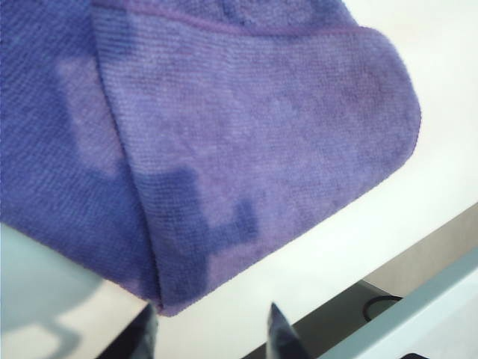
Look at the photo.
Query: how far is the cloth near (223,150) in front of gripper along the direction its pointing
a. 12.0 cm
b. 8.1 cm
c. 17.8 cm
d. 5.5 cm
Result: b
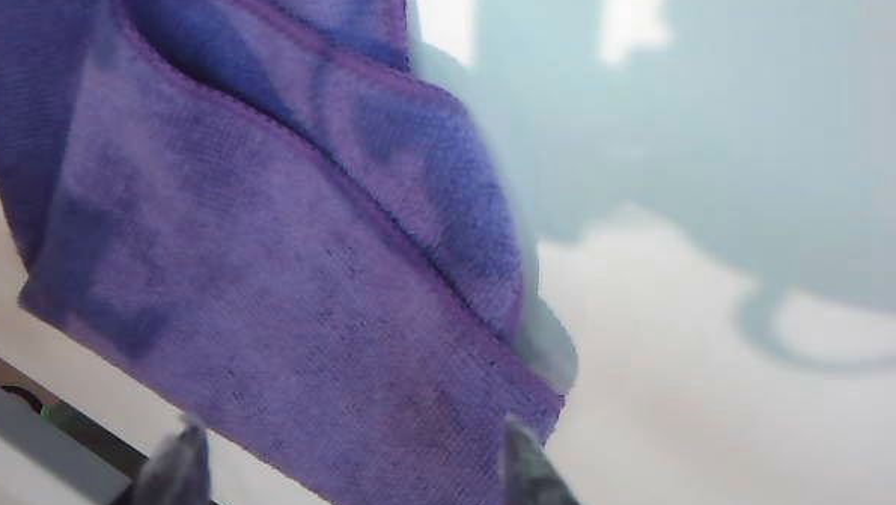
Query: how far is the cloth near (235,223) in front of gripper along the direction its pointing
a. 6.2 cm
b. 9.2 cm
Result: b
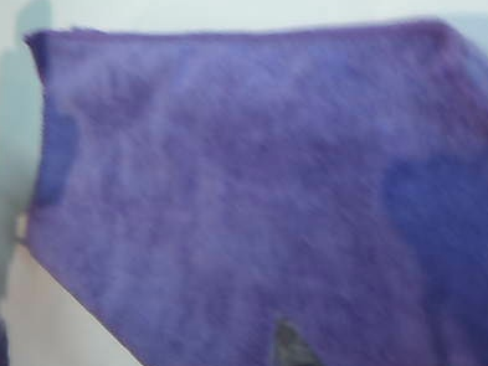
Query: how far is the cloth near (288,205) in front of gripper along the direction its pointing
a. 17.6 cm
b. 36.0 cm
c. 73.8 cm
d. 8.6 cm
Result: d
